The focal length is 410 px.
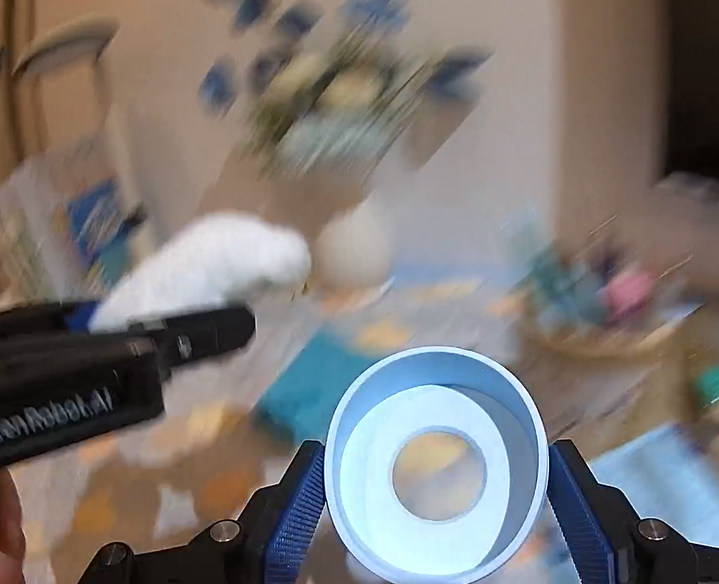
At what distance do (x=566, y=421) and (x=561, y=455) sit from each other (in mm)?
127

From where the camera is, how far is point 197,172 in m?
0.589

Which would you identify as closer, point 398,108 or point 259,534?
point 259,534

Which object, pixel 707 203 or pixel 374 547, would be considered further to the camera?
pixel 707 203

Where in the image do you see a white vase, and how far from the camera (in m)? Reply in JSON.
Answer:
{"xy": [356, 253], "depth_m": 0.457}

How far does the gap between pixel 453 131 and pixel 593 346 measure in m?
0.345

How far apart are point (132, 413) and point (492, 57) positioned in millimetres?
460

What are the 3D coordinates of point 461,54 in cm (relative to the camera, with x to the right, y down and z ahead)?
(9.9, -26.7, 39.4)

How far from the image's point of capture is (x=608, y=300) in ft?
0.653

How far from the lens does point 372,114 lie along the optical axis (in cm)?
38.6

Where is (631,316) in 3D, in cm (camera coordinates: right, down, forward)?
(14.9, 1.0, 19.3)

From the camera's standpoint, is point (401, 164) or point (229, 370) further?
point (401, 164)

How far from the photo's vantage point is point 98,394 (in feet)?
0.249

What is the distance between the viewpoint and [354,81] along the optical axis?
371 millimetres

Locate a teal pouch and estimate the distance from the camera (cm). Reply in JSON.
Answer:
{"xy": [312, 390], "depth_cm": 34.1}

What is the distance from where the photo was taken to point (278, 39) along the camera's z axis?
1.450ft

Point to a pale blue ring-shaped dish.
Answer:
[436,473]

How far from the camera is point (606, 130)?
0.378 m

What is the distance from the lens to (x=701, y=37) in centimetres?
21.8
